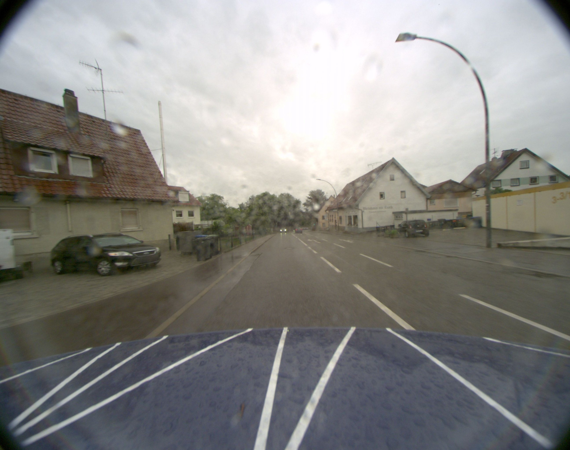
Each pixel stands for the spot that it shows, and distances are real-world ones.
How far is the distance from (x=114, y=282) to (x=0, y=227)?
22.2ft

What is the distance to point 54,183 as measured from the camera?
972 cm

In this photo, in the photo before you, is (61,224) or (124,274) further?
(61,224)

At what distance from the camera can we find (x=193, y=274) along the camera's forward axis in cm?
713

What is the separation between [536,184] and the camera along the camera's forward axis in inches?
1138

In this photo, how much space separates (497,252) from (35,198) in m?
20.1

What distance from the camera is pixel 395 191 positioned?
28960 millimetres

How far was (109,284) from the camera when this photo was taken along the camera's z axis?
6236mm

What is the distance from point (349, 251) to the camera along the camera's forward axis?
38.7 feet

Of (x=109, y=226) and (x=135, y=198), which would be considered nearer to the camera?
(x=109, y=226)

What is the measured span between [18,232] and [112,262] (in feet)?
20.4

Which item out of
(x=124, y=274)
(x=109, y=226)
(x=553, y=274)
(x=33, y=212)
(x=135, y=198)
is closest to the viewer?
(x=553, y=274)

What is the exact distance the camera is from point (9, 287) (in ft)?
22.2

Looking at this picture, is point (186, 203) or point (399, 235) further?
point (186, 203)

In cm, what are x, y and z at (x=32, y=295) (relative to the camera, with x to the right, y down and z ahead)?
(-703, 189, 554)

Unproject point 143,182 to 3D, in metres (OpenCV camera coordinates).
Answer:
(-9.56, -3.04, 13.44)

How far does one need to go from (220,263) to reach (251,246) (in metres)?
6.19

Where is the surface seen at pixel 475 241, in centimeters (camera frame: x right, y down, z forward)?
(1194, 89, 1261)

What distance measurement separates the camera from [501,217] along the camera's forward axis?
16403 millimetres

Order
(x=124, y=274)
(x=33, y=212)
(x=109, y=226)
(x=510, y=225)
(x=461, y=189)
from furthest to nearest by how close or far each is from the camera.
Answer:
1. (x=461, y=189)
2. (x=510, y=225)
3. (x=109, y=226)
4. (x=33, y=212)
5. (x=124, y=274)

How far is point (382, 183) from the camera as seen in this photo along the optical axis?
2891 cm

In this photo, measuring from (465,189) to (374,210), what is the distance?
12.4m

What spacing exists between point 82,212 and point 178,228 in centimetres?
615
